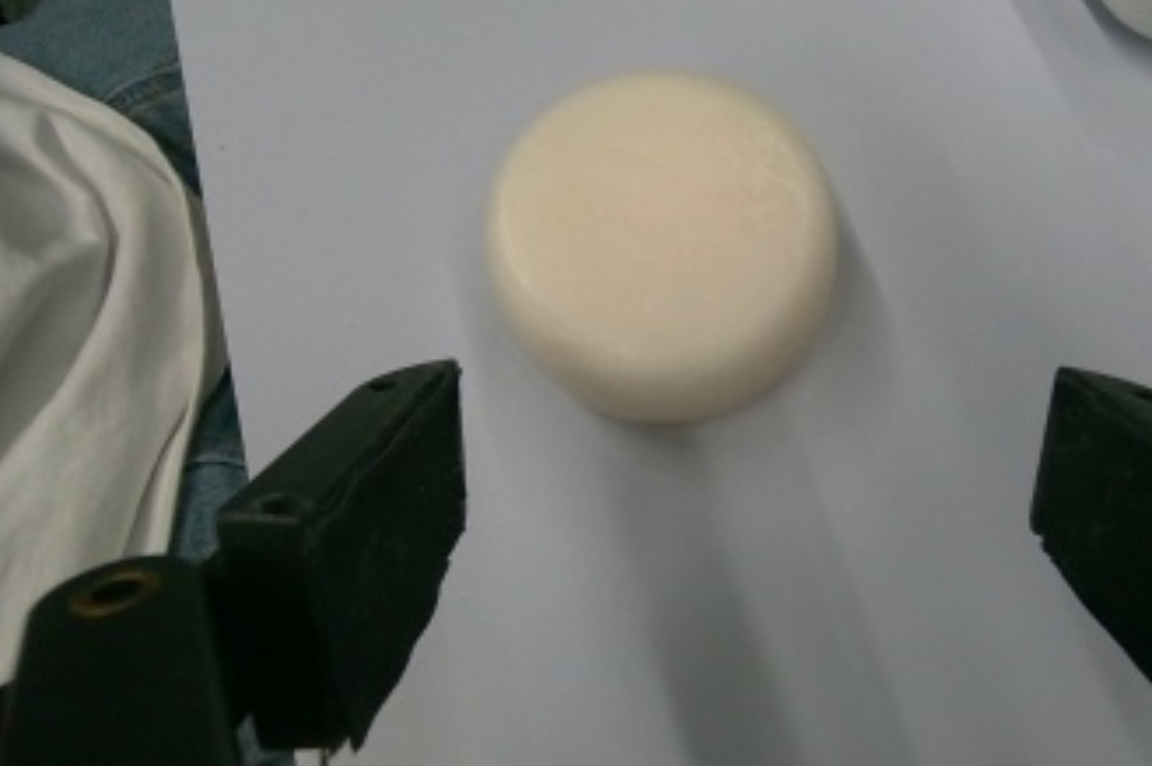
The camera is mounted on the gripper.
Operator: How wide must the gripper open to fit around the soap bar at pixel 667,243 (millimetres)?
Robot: I'd estimate 63 mm.
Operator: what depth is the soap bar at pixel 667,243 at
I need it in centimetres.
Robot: I'd estimate 13.6 cm.
